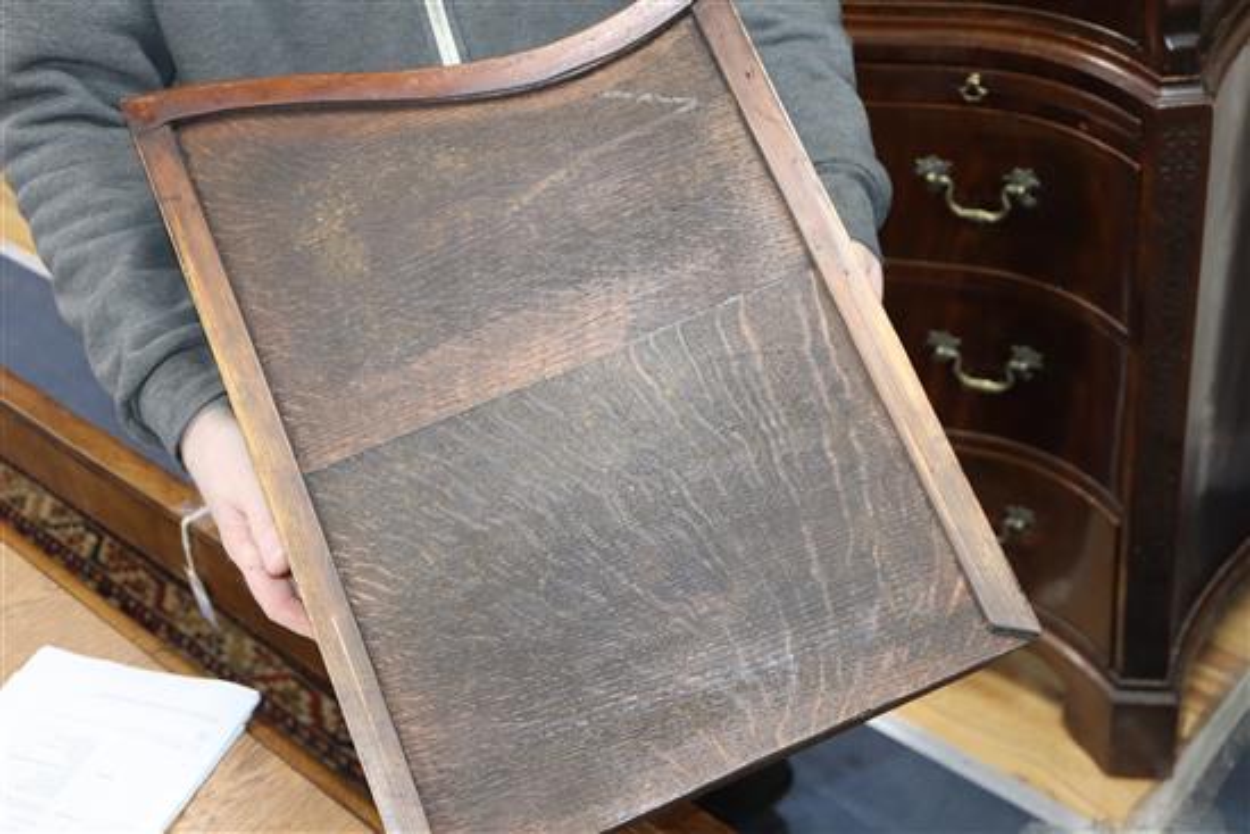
which is nearer, the serpentine drawer front at <1003, 185> or the surface at <580, 335>
=> The surface at <580, 335>
Which is at a greater distance from the camera, the surface at <803, 337> or the white string tag at <192, 569>?
=> The white string tag at <192, 569>
Quick one: how much further out is the surface at <1155, 646> than the surface at <35, 60>?
=> 64cm
What's the straight distance from the serpentine drawer front at <1003, 185> over to the white string tag at <192, 569>?
=> 73cm
the depth at the brass drawer handle at <1007, 196>?
=> 209cm
